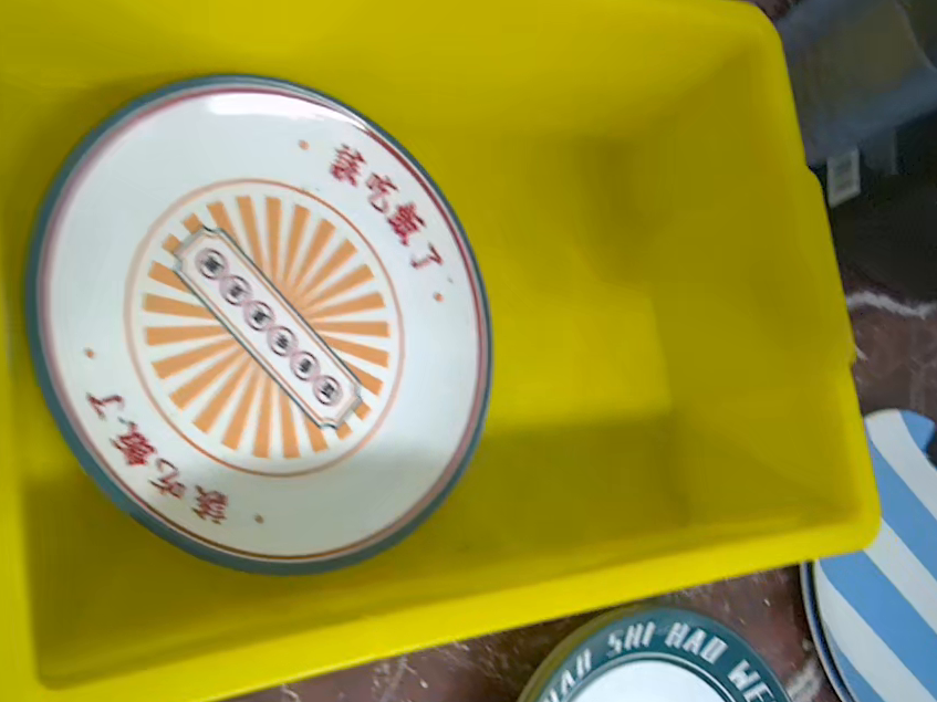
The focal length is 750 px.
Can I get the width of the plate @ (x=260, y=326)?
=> 197mm
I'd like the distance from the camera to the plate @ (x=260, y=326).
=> 324mm
